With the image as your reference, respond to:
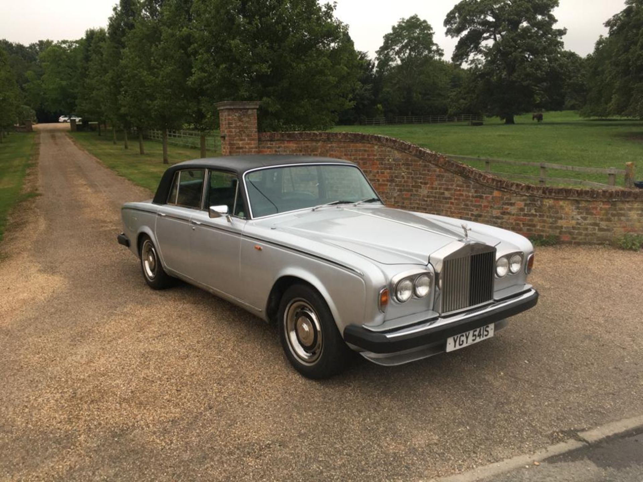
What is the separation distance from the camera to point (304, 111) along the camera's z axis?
40.3 feet

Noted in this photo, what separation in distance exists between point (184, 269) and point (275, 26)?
865cm

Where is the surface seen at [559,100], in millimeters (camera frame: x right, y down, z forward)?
(26752, -15735, 55625)

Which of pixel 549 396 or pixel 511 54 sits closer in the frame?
pixel 549 396

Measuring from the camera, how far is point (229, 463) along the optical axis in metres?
2.75

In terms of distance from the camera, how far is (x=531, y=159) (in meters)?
22.2

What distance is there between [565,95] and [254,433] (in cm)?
6311

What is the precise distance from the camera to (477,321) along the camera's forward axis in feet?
11.3

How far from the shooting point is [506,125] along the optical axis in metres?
54.7

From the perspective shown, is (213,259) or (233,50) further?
(233,50)

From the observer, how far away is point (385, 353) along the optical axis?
317 centimetres

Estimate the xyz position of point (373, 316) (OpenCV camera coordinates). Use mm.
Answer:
(334, 479, 3154)

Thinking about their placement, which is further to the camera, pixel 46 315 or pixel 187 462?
pixel 46 315

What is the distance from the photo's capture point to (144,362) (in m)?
3.97

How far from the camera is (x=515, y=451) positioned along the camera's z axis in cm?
285

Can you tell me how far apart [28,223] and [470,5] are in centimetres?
5921

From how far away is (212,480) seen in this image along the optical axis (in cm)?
262

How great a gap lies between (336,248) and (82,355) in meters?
2.35

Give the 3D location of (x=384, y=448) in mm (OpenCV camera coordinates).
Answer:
(367, 1206, 2881)

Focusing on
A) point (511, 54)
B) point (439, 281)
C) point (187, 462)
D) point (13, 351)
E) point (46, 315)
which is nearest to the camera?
point (187, 462)

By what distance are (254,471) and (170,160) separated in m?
25.8

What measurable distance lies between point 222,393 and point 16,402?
55.1 inches

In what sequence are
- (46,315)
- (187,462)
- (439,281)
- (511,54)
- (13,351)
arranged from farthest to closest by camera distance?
(511,54), (46,315), (13,351), (439,281), (187,462)
